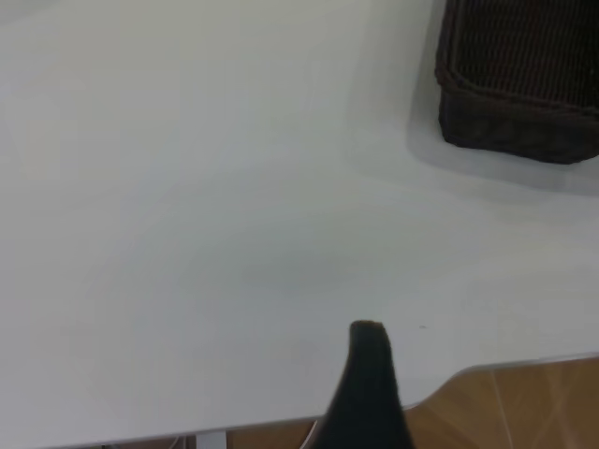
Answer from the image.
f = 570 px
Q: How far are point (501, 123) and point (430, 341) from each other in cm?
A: Roughly 19.3 cm
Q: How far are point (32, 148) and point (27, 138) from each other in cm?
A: Roughly 1.3 cm
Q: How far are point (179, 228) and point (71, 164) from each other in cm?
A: Roughly 13.1 cm
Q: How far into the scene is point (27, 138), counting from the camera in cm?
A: Roughly 57.2 cm
